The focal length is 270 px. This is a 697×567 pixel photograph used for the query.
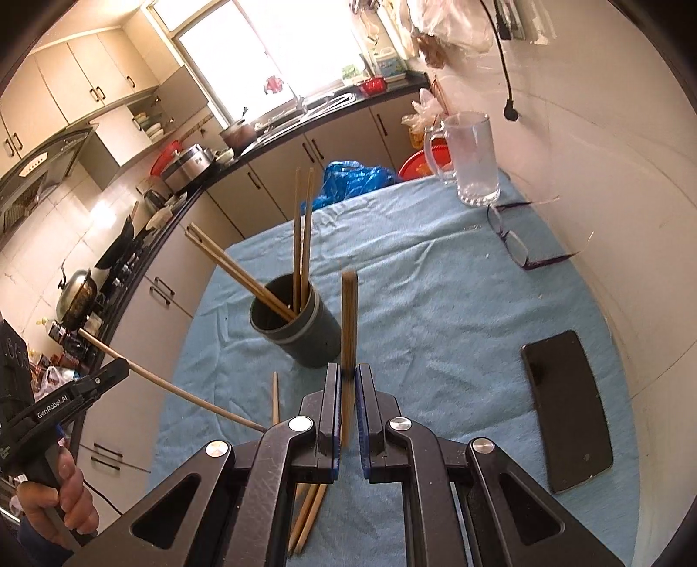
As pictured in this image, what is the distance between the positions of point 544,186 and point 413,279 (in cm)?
43.9

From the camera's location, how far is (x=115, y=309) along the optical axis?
0.794 metres

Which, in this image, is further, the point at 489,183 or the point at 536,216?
the point at 489,183

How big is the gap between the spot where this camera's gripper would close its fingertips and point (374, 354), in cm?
19.3

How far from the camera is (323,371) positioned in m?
0.330

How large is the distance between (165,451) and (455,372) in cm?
47.6

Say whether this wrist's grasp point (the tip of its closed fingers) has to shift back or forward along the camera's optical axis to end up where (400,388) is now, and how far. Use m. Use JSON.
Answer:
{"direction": "forward", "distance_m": 0.147}

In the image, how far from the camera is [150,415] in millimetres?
805

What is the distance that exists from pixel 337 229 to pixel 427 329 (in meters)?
0.290

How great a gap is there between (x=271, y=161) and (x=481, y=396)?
149.1 cm

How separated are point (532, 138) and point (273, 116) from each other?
182.7 centimetres

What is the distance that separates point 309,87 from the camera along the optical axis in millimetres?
1412

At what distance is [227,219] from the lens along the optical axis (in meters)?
1.606

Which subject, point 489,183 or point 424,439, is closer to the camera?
point 424,439

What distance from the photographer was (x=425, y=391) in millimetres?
263

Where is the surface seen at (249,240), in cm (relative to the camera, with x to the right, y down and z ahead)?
(-24.2, -15.5, 64.6)

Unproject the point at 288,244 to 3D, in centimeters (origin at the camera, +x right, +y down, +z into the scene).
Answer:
(-11.8, -12.1, 55.3)

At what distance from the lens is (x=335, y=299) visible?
39.7 centimetres

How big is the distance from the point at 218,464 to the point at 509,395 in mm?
263

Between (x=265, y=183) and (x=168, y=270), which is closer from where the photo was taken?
(x=168, y=270)

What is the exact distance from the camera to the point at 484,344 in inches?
10.40

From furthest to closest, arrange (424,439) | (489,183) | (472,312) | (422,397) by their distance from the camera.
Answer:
(489,183) → (472,312) → (422,397) → (424,439)

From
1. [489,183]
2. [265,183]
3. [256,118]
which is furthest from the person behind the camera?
[256,118]

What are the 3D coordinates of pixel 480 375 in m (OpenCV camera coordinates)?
(0.143, 0.078, 0.246)

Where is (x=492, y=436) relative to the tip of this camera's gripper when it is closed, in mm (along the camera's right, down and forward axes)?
(142, 93, 74)

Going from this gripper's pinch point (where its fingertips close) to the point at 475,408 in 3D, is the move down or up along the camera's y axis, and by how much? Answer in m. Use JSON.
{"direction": "down", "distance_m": 0.070}

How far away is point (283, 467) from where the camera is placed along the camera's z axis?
0.192 ft
